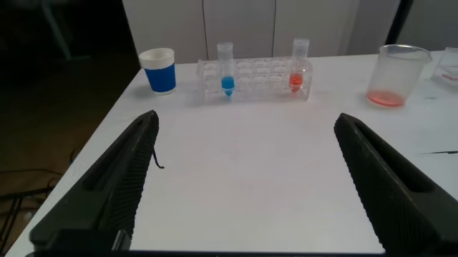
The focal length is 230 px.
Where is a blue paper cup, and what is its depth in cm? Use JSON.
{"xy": [156, 58], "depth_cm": 53.8}
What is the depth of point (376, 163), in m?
0.085
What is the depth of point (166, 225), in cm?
29.0
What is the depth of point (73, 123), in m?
1.873
